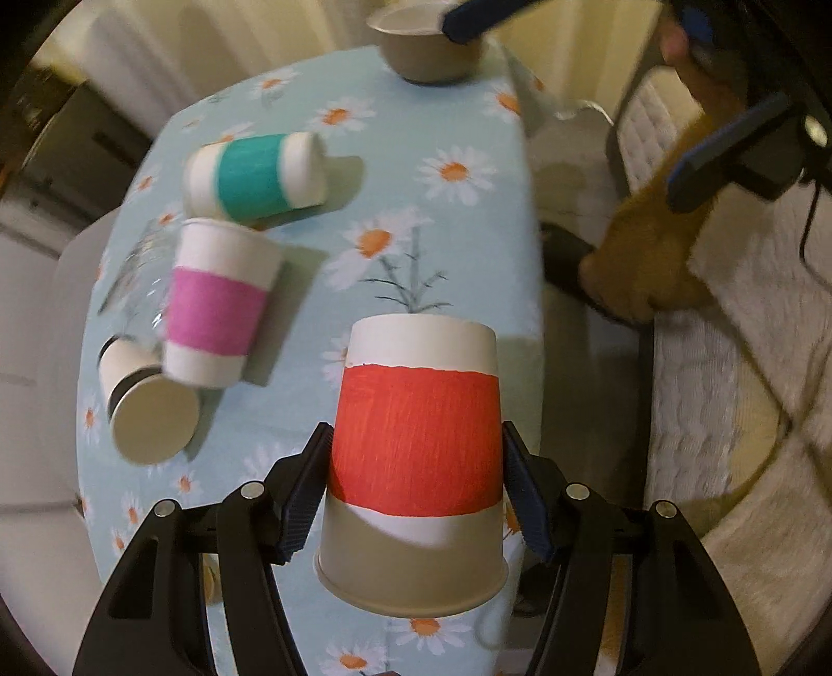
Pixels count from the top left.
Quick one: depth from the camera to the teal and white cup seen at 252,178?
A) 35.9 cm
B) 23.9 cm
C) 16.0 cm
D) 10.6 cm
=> C) 16.0 cm
